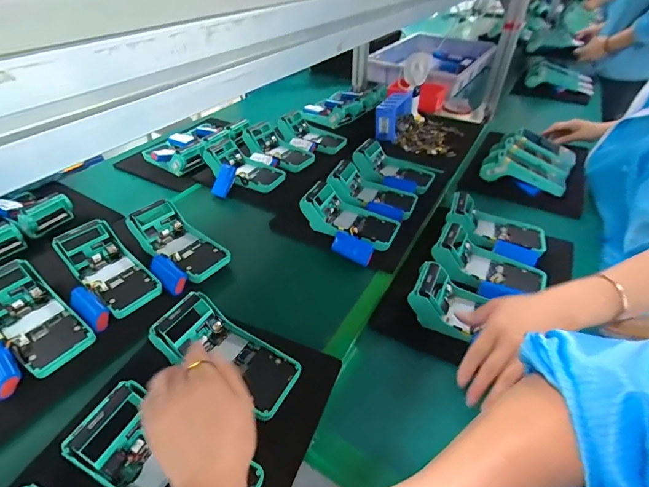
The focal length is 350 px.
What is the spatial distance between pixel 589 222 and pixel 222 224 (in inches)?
29.59

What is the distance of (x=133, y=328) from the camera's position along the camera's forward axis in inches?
19.03

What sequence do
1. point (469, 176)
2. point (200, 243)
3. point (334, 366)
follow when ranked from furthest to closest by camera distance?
point (469, 176), point (200, 243), point (334, 366)

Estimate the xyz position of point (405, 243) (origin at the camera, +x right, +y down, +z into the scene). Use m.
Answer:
(0.143, -0.001, 0.617)

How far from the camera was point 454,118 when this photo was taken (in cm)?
109.0

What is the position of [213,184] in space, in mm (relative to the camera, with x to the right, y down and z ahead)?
(-238, -127, 754)

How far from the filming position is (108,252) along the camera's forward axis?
55.3cm

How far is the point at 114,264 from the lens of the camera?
558 millimetres

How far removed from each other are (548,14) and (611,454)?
9.198 ft

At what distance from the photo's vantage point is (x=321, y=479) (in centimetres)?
36.3

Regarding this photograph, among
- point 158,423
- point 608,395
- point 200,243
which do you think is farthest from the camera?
point 200,243

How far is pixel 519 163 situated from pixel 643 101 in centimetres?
28.9

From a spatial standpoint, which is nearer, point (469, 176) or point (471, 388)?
point (471, 388)

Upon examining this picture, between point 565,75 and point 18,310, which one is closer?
point 18,310

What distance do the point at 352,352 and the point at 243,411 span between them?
204 mm

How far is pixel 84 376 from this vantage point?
432mm

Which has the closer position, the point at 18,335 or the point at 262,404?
the point at 262,404

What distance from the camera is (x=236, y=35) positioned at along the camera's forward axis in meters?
0.19

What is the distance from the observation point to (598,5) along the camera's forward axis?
6.607ft

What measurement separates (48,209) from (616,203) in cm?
107.2

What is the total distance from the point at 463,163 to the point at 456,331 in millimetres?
519

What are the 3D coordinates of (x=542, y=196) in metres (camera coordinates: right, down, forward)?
(0.477, -0.103, 0.769)

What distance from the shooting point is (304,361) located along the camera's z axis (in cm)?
42.5
